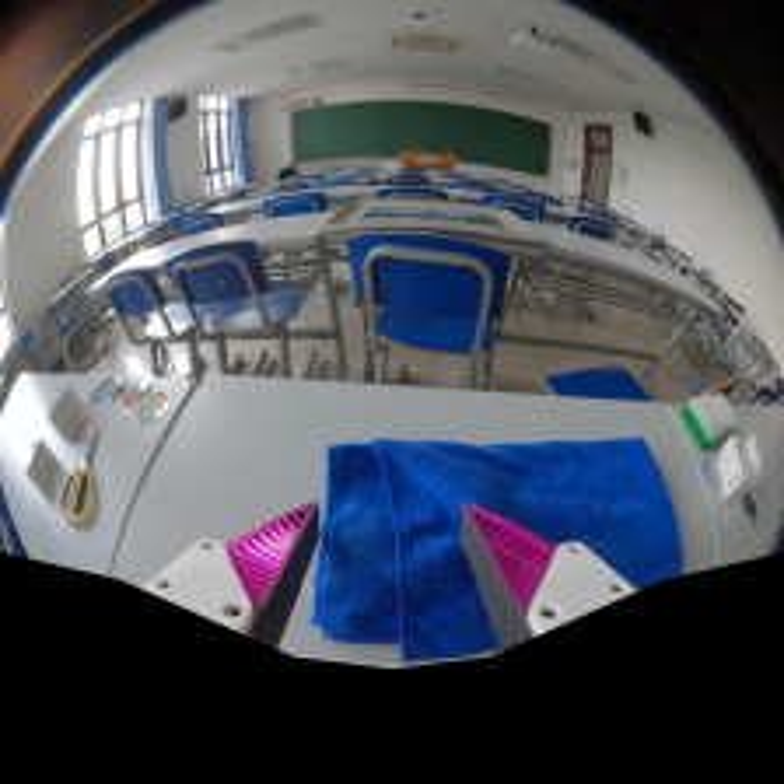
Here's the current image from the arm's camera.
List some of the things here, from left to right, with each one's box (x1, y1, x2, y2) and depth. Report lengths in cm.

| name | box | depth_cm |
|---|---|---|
| blue chair | [164, 242, 304, 378] | 79.3 |
| blue chair | [262, 192, 326, 217] | 146.9 |
| blue towel | [312, 438, 682, 662] | 17.0 |
| blue chair | [346, 234, 511, 388] | 71.1 |
| blue chair | [483, 192, 546, 224] | 139.5 |
| blue chair | [546, 364, 651, 402] | 81.9 |
| blue chair | [567, 217, 612, 242] | 135.8 |

